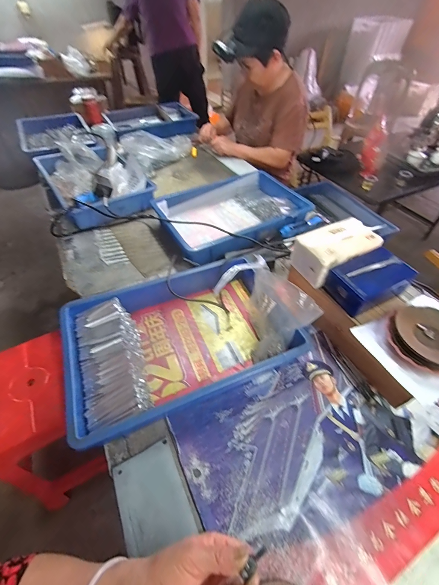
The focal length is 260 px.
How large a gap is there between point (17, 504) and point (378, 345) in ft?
3.993

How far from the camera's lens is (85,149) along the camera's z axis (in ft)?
3.136

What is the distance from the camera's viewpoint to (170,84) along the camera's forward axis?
193.2 cm

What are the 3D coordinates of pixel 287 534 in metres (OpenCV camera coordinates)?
(0.097, 0.344, 0.378)

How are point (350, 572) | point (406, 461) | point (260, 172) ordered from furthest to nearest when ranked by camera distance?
point (260, 172), point (406, 461), point (350, 572)

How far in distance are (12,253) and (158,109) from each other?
1172 mm

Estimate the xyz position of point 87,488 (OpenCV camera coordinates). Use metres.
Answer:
(-0.446, 0.662, 0.898)

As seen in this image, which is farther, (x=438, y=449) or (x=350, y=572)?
(x=438, y=449)

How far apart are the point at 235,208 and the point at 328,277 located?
1.588 feet

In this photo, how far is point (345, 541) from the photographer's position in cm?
37.6

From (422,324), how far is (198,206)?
0.689m

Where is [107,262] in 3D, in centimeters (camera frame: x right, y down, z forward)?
(-31.2, -8.4, 74.1)

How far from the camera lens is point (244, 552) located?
10.44 inches

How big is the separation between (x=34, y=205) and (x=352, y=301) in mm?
2129

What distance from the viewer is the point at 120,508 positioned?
388 mm

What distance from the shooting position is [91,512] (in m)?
0.873

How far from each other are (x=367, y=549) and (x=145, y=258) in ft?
2.400

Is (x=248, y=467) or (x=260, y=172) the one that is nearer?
(x=248, y=467)

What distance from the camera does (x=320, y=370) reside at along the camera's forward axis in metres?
0.540

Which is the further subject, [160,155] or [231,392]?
[160,155]

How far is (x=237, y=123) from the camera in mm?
1250

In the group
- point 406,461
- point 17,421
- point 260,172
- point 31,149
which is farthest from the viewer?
point 31,149

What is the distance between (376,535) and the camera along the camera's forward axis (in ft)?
1.253
